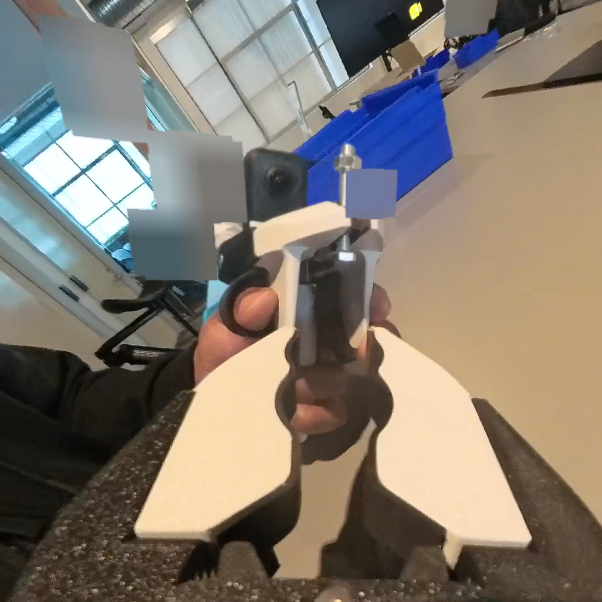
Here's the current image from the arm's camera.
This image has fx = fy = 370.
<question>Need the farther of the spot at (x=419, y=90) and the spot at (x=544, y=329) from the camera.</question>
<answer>the spot at (x=419, y=90)</answer>
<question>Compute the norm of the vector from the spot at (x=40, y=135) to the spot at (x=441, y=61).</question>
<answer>roughly 404.4 centimetres</answer>
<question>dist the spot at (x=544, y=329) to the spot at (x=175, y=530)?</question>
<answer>roughly 23.5 centimetres</answer>
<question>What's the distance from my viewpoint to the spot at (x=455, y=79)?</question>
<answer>roughly 299.4 centimetres</answer>
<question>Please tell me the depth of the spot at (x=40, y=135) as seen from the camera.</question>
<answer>roughly 436.2 centimetres</answer>
